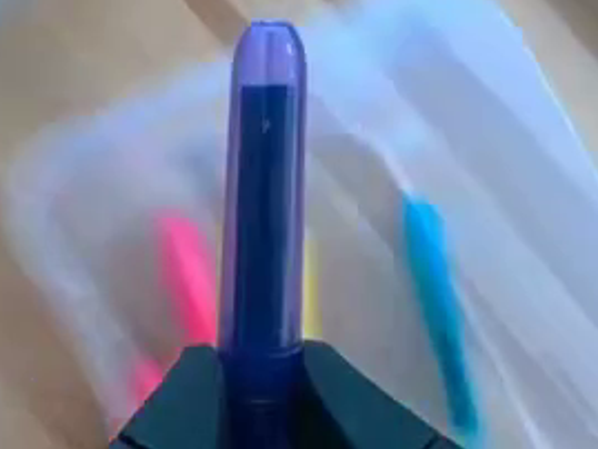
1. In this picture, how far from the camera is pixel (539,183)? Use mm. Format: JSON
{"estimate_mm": 283}
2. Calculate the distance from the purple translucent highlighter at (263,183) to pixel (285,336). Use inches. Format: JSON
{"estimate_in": 0.8}
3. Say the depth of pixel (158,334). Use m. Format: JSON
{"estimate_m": 0.240}
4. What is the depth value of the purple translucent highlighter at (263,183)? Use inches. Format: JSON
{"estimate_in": 3.6}
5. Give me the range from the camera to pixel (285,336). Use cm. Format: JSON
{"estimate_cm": 9.2}
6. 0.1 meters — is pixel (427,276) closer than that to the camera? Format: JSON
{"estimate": false}
